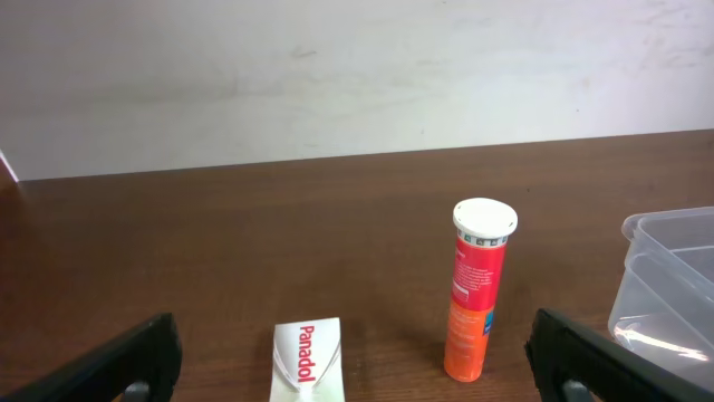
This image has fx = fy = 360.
Say the depth of the box located at [307, 360].
=> 24.7 cm
Estimate how far from the lens the surface at [362, 258] is.
=> 38.8 cm
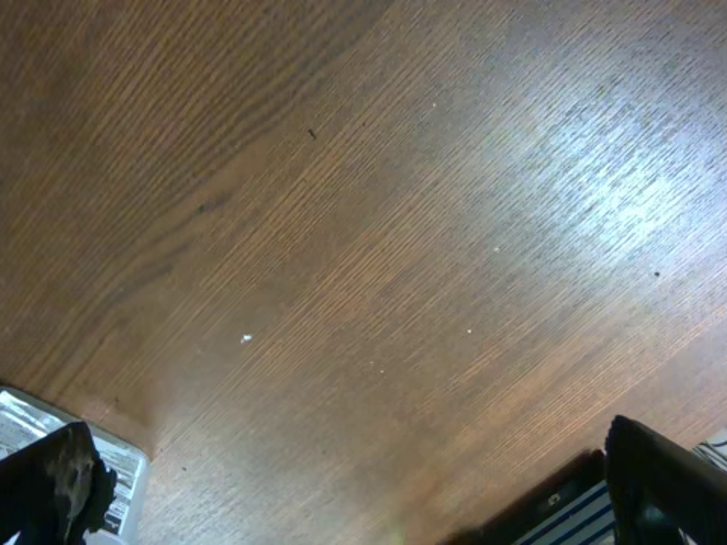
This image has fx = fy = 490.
Say the depth of the surface at [31, 320].
=> 26.2 cm
Estimate how far from the lens the surface at [258, 132] is.
=> 23.7 cm
